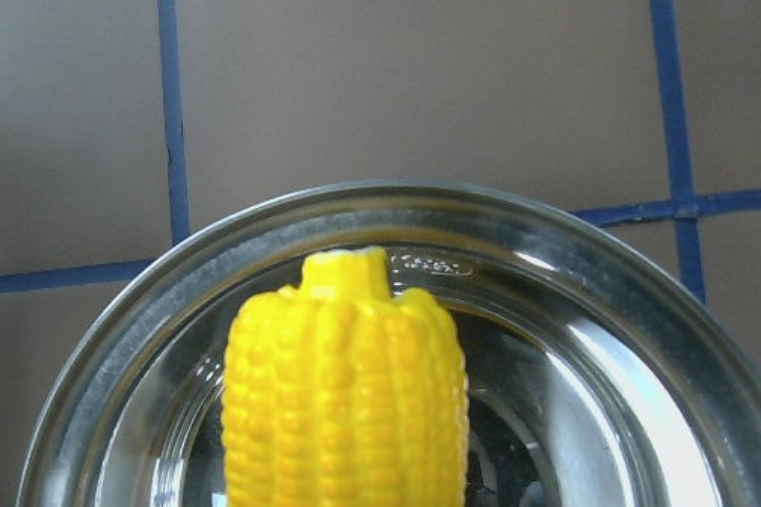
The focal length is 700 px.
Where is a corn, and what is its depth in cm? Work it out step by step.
Pixel: (345, 403)
Edges: (226, 463), (466, 467)
Size in pixels = √((466 - 226)² + (467 - 463)²) = 240 px
Actual size ≈ 4.7 cm
Depth = focal length · actual size / size in pixels = 700 · 4.7 / 240 = 13.7 cm
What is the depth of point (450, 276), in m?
0.243
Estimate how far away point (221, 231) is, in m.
0.226
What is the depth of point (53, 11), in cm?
38.6
